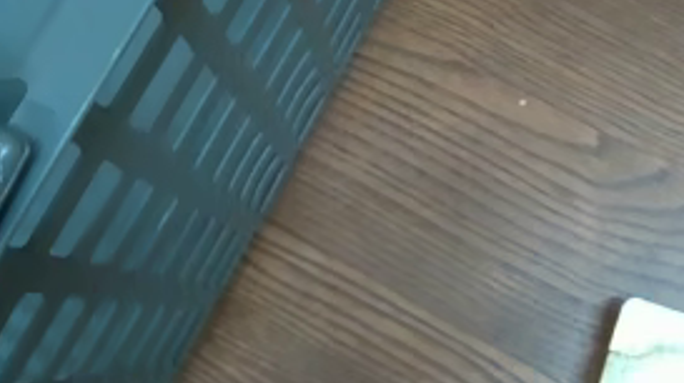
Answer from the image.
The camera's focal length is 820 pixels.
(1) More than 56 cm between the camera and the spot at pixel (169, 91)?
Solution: No.
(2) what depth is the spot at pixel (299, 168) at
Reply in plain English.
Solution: About 43.0 cm from the camera.
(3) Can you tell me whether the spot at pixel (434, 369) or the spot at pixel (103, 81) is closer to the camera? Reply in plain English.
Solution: The spot at pixel (103, 81) is closer.
